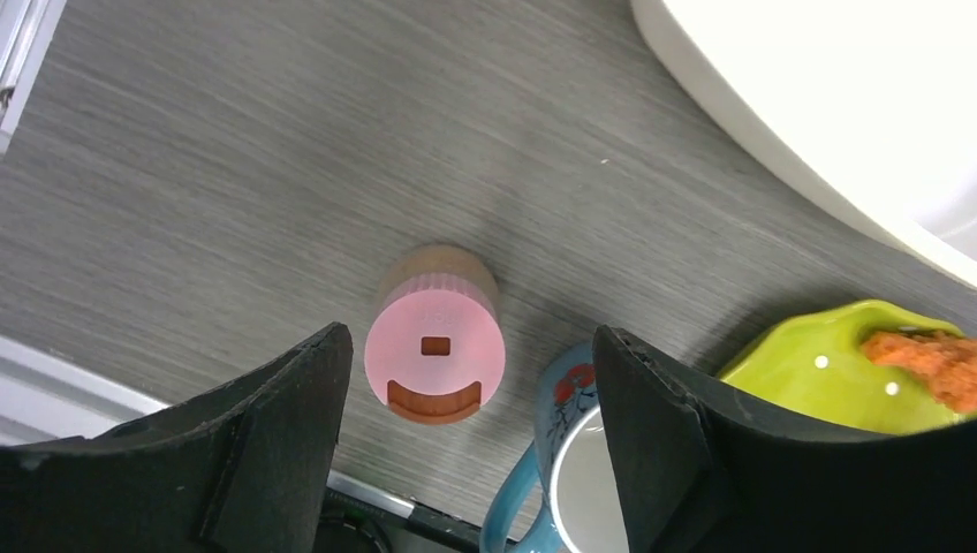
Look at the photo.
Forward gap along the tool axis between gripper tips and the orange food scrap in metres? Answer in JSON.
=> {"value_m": 0.05}
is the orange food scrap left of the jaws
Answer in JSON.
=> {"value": false}
